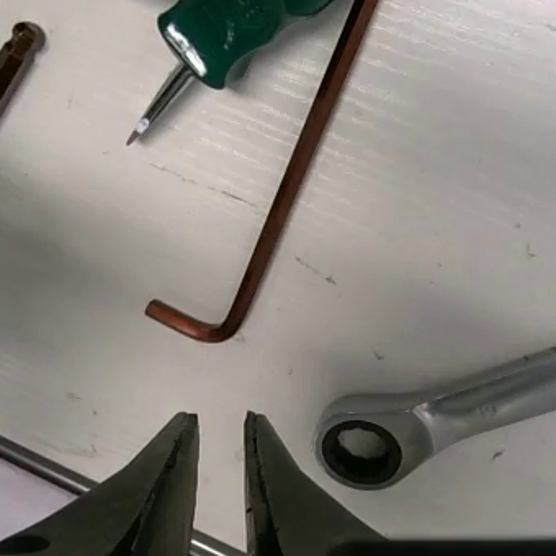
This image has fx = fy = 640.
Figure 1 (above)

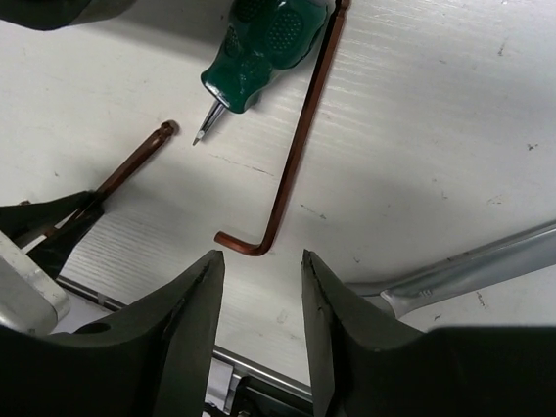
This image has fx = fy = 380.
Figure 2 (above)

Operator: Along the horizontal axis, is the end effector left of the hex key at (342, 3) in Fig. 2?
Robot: yes
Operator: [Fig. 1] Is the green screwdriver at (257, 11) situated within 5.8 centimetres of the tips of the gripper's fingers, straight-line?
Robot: no
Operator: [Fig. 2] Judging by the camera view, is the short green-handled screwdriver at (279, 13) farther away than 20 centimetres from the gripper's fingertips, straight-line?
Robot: no
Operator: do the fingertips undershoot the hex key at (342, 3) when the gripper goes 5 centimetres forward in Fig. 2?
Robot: yes
